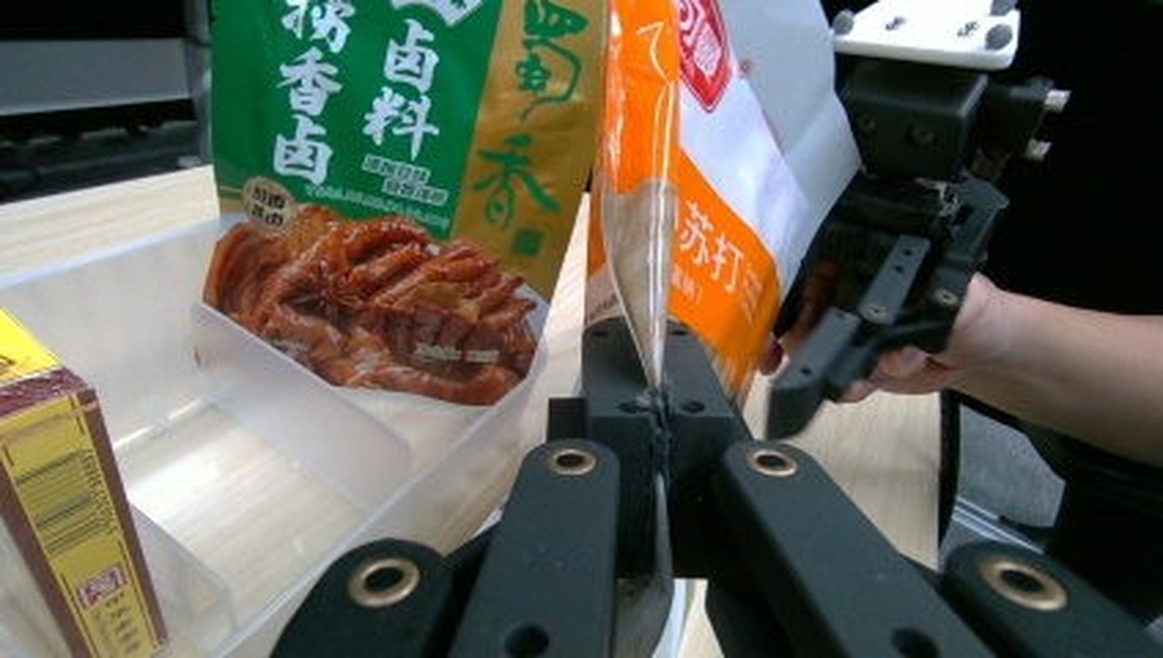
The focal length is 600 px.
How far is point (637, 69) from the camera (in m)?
0.092
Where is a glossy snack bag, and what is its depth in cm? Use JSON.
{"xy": [404, 111], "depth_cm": 24.6}
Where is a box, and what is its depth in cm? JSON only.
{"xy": [61, 492], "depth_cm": 14.5}
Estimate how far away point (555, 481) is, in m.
0.067
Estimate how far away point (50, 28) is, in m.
1.239
